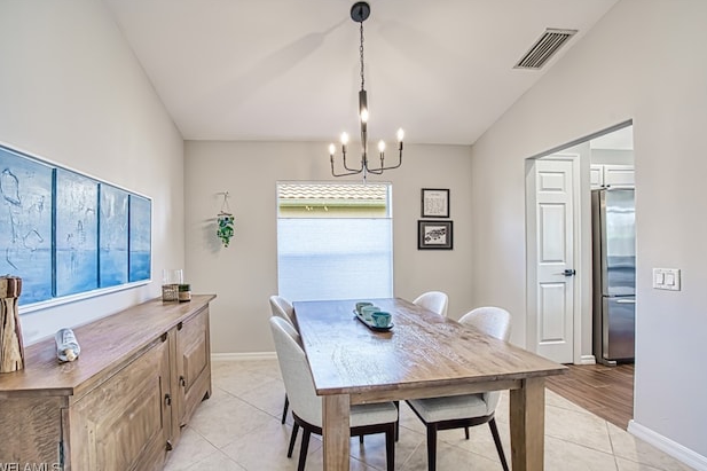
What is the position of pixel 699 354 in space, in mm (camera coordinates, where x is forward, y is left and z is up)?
(2145, -1919, -661)

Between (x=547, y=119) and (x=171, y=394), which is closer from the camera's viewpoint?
(x=171, y=394)

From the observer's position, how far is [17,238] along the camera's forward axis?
1591mm

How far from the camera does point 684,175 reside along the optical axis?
223cm

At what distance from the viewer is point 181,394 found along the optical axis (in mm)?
2392

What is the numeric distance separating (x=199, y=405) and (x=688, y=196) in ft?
11.7

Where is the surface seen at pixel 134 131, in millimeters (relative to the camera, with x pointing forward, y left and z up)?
(2889, 1664, 792)

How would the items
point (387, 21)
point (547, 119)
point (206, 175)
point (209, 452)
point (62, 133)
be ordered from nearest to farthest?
1. point (62, 133)
2. point (209, 452)
3. point (387, 21)
4. point (547, 119)
5. point (206, 175)

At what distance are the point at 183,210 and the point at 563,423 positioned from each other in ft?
13.0

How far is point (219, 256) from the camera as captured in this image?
4236 millimetres

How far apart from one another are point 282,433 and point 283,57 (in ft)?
9.30

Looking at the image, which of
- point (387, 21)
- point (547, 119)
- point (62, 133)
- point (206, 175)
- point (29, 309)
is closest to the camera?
point (29, 309)

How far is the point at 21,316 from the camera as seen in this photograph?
5.30 ft

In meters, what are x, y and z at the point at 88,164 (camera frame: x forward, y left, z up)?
(2.21, 1.54, 0.41)

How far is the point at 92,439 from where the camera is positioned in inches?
52.6

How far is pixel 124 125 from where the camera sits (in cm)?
271

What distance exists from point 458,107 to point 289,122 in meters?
1.75

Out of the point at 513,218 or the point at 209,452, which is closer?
the point at 209,452

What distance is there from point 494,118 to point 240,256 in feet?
10.4

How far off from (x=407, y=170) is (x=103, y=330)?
3.51 meters

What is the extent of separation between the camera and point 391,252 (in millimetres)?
4552

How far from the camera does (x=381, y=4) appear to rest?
2640mm

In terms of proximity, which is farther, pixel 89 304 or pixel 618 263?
pixel 618 263
